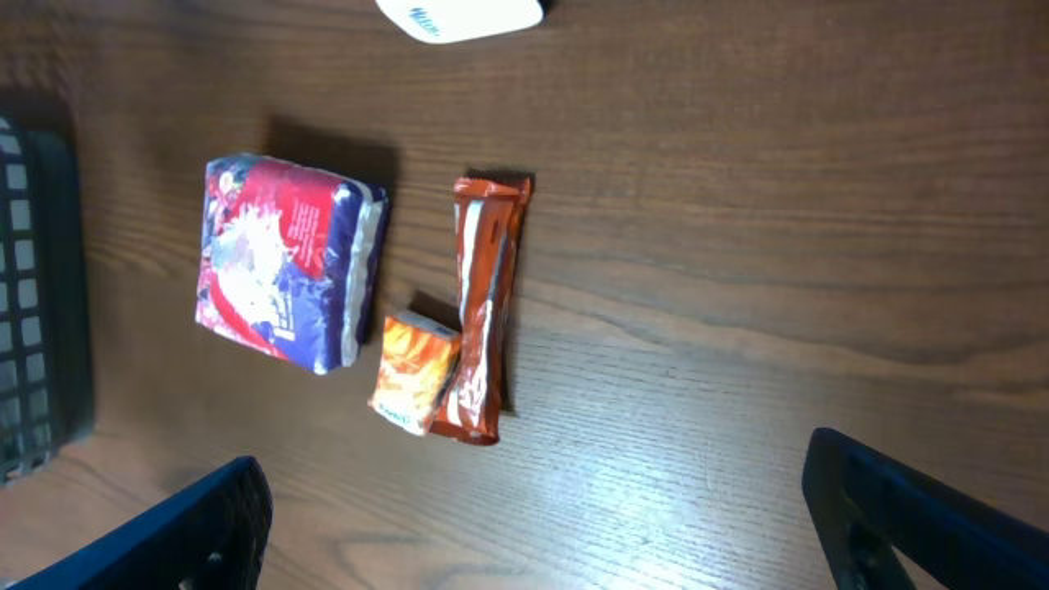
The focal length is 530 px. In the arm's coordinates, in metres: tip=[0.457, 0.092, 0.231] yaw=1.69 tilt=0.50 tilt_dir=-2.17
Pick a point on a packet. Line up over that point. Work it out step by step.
Packet: pixel (489, 202)
Going straight down, the gripper lands at: (675, 311)
Offset right in the picture ~ -0.112 m
Offset up in the picture ~ 0.066 m
Picture right, in the arm's axes = (cos(yaw), sin(yaw)) = (cos(1.69), sin(1.69)) = (-0.119, 0.993)
Picture up, in the arm's axes = (-sin(yaw), cos(yaw)) = (-0.993, -0.119)
Move = offset right * picture right + offset up * picture up = -0.112 * (-0.119, 0.993) + 0.066 * (-0.993, -0.119) = (-0.052, -0.119) m
Goal = tip + move = (0.457, 0.092) + (-0.052, -0.119) = (0.405, -0.027) m
Distance to move = sqrt((-0.052)**2 + (-0.119)**2) = 0.130 m
Lined up to begin with (within 0.02 m)? 0.130 >= 0.02, so no
